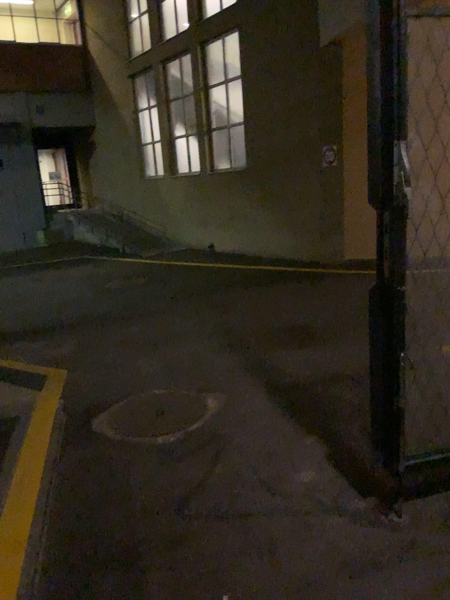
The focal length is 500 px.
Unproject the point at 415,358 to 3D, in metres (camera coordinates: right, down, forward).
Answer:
(0.78, 0.27, 2.05)

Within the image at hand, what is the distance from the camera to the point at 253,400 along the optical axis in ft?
11.5

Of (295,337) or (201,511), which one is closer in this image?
(201,511)

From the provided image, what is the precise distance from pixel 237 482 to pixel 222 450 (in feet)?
1.14

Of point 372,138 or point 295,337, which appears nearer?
point 372,138

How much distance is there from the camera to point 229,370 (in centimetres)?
416

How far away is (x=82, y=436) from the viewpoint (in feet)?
10.4

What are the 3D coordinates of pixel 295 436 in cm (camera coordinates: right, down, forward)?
(43, 85, 299)

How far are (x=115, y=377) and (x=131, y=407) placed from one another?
28.2 inches

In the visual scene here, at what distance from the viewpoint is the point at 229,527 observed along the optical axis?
2.19m

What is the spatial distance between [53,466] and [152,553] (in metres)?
0.98

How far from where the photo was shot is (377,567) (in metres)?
1.91

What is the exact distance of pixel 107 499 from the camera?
2.47 metres

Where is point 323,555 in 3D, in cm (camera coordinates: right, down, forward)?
(40, 105, 199)

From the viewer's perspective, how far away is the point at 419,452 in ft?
7.08

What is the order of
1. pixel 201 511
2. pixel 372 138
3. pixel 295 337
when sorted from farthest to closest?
pixel 295 337, pixel 201 511, pixel 372 138

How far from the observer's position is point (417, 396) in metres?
2.09

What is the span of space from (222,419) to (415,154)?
2.06m

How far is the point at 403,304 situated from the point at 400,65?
90cm

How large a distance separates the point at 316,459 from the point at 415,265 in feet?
4.20

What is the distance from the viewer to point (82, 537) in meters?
2.21

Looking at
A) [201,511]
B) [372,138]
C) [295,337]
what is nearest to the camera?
[372,138]
